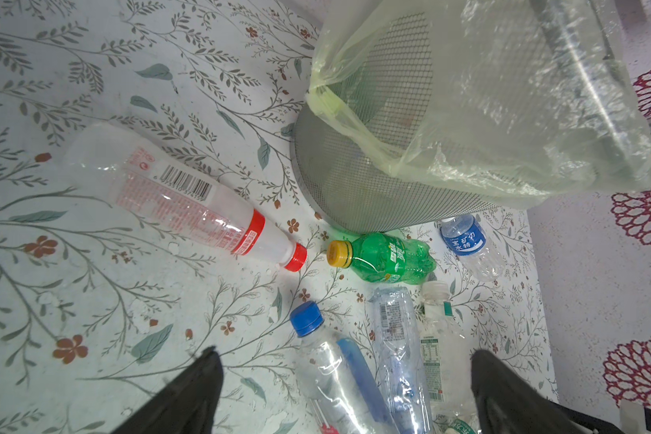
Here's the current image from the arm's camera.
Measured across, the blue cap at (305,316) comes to 0.03m.
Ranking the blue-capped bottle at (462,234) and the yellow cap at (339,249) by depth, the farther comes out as the blue-capped bottle.
